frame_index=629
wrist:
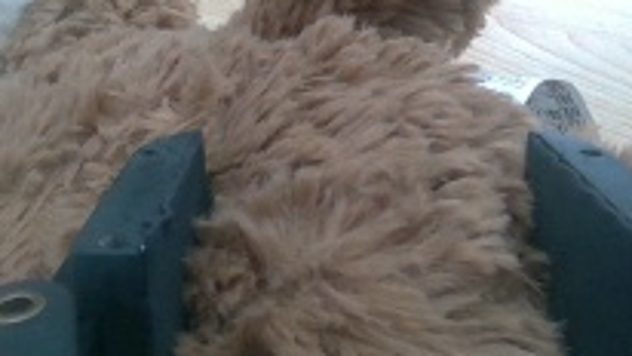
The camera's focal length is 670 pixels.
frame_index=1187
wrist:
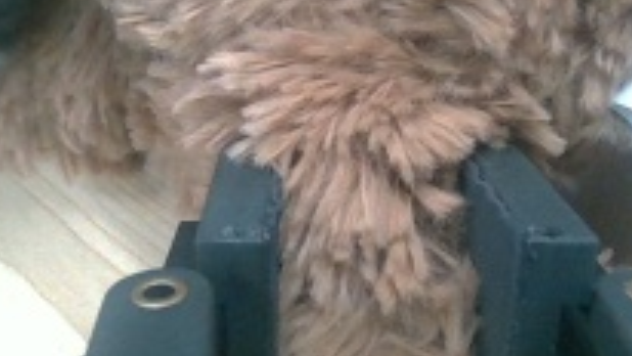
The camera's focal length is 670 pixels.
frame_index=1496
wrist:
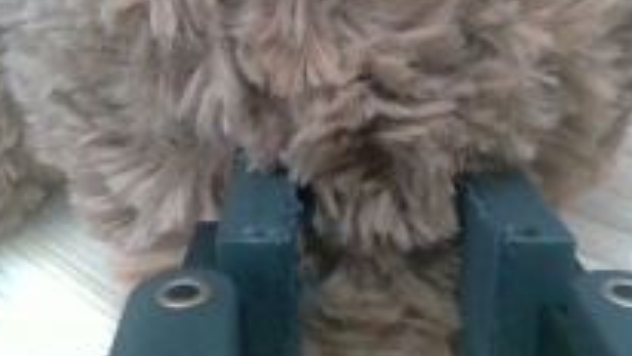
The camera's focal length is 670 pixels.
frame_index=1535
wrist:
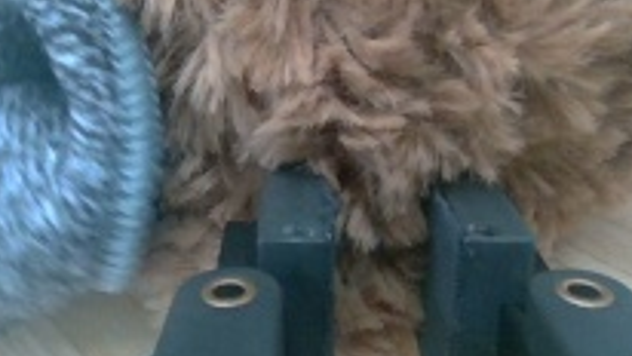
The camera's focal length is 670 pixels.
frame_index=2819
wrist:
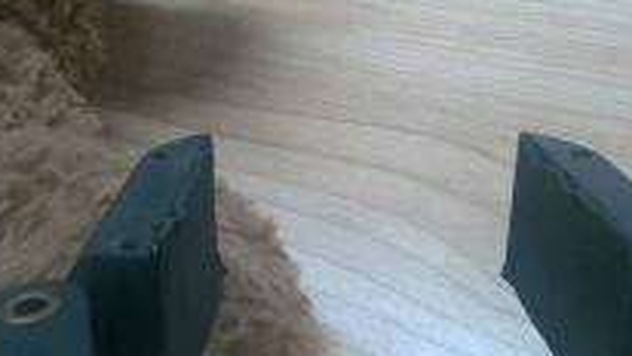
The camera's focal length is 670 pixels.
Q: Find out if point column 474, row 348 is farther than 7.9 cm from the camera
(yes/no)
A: Yes
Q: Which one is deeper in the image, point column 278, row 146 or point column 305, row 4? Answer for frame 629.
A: point column 305, row 4
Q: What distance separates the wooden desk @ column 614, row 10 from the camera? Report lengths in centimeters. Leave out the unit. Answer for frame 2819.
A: 18.7
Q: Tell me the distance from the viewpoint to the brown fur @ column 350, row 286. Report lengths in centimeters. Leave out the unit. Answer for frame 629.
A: 8.6
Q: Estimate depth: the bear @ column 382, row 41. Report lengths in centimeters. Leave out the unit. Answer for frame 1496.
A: 8.1
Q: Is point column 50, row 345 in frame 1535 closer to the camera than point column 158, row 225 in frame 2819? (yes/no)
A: No
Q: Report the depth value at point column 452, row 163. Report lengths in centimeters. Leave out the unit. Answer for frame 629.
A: 9.8
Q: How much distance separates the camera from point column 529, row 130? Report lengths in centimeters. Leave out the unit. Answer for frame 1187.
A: 9.3
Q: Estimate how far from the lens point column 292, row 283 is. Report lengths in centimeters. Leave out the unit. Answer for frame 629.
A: 8.7
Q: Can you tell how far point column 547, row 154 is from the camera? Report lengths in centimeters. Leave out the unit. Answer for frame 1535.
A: 9.2
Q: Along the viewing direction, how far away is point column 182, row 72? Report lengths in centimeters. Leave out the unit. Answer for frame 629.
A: 12.5
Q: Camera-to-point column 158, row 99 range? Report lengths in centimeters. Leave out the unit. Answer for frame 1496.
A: 9.1
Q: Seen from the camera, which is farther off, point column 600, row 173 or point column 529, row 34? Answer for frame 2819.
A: point column 529, row 34
